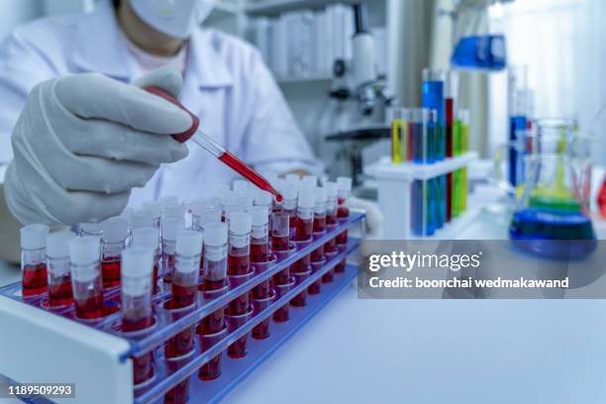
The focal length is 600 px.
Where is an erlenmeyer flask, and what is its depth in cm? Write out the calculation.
Location: (555, 192)
Edges: (551, 255), (559, 120)
Size in pixels = sqrt((559 - 551)^2 + (255 - 120)^2) = 135 px
True size: about 12.6 cm
Depth = focal length * true size / size in pixels = 600 * 12.6 / 135 = 56.0 cm
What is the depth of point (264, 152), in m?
0.899
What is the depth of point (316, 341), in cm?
39.9
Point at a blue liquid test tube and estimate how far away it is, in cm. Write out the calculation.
Location: (517, 120)
Edges: (514, 186), (518, 65)
Size in pixels = sqrt((518 - 514)^2 + (186 - 65)^2) = 121 px
True size: about 15.0 cm
Depth = focal length * true size / size in pixels = 600 * 15.0 / 121 = 74.4 cm
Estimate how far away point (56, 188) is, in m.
0.397
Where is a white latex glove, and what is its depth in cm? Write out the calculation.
Location: (91, 145)
Edges: (6, 198), (180, 87)
Size in pixels = sqrt((180 - 6)^2 + (198 - 87)^2) = 206 px
True size: about 13.5 cm
Depth = focal length * true size / size in pixels = 600 * 13.5 / 206 = 39.3 cm
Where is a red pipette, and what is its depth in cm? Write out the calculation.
Location: (214, 146)
Edges: (146, 87), (279, 201)
Size in pixels = sqrt((279 - 146)^2 + (201 - 87)^2) = 175 px
True size: about 11.5 cm
Depth = focal length * true size / size in pixels = 600 * 11.5 / 175 = 39.4 cm
